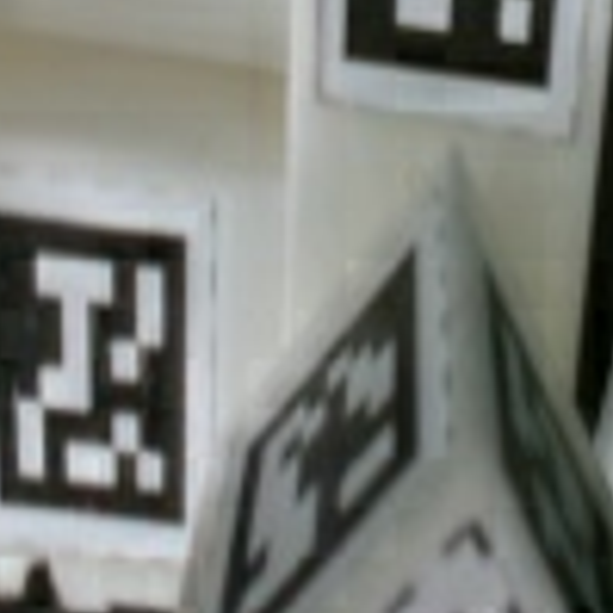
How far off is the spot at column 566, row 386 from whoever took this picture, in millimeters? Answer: Approx. 102 mm
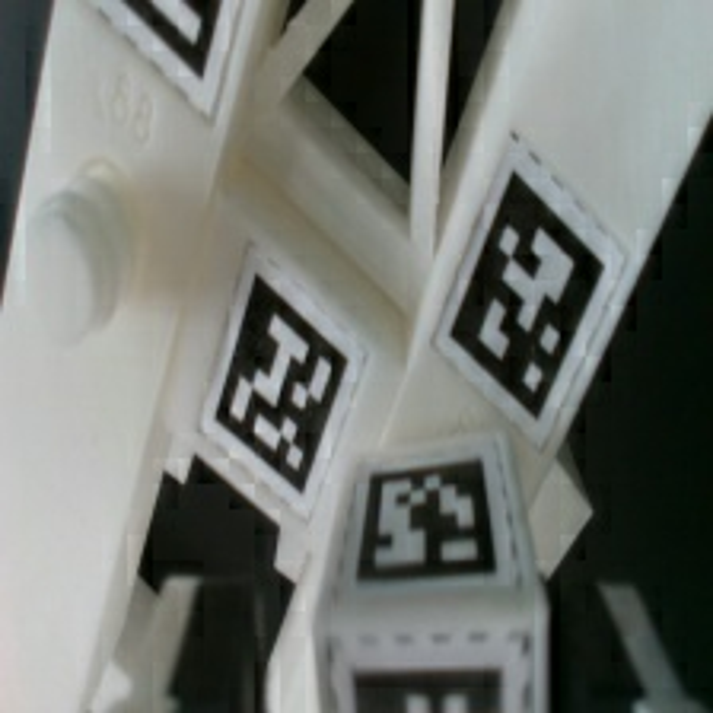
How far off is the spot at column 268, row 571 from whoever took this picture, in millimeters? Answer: Approx. 232 mm
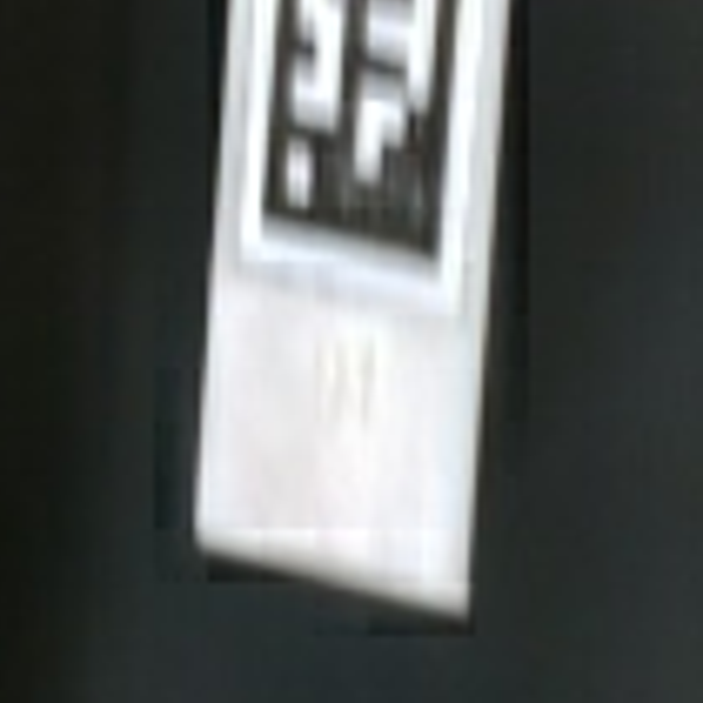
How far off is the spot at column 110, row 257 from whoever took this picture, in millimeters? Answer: Approx. 145 mm
